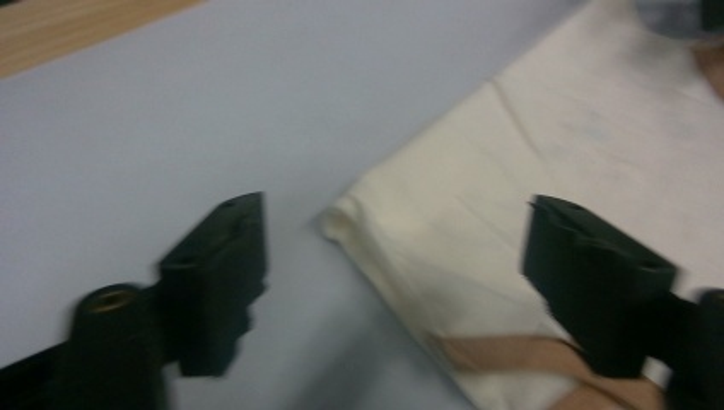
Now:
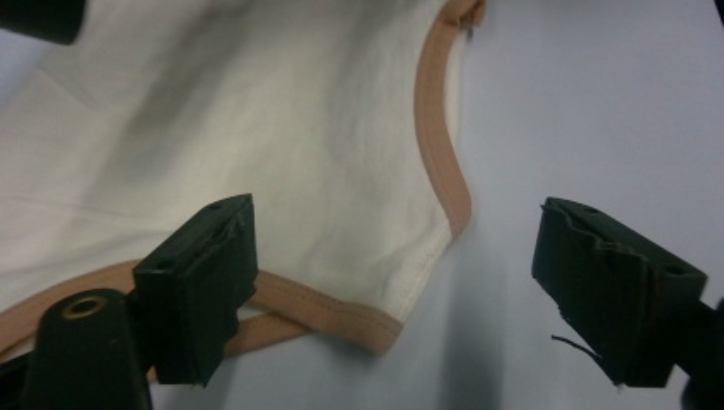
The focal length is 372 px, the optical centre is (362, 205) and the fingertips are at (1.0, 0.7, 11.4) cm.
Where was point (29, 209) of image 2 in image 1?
[467, 215]
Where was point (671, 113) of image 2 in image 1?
out of view
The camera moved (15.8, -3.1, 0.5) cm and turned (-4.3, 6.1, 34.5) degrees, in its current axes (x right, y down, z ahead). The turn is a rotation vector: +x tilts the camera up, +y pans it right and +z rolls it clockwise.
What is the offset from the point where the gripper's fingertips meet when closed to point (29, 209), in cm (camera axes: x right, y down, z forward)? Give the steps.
In image 1: (467, 215)
Lens distortion: small
Without the rotation = (467, 215) rotated by (4.3, -6.1, -34.5) degrees = (408, 140)
Parallax in x = 408 - 29 = 379 px
Pixels from centre = 408 - 362 = 46 px
Depth = (focal length * move right - pixels from centre * move ahead) / parallax = (372 * 15.8 - 46 * 0.5) / 379 = (5877.6 - 23) / 379 = 5854.6 / 379 = 15.4 cm
Right of the camera = (x - centre x) * depth / focal length = (29 - 362) * 15.4 / 372 = -13.8 cm
Down from the camera = (y - centre y) * depth / focal length = (209 - 205) * 15.4 / 372 = 0.2 cm
Offset = (right, down, depth) - fingertips = (-13.8, 0.2, 15.4) - (1.0, 0.7, 11.4) = (-14.8, -0.5, 4.0) cm
Would the fingertips close on that exact spot? no
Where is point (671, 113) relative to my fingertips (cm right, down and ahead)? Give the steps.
In image 1: out of view, so can't triangulate
Depth by eye ~ 15.3 cm
Right of the camera ~ 12.9 cm
Down from the camera ~ -3.8 cm
Offset = (right, down, depth) - fingertips = (12.9, -3.8, 15.3) - (1.0, 0.7, 11.4) = (11.9, -4.5, 3.9) cm
Would the fingertips close on that exact spot? no
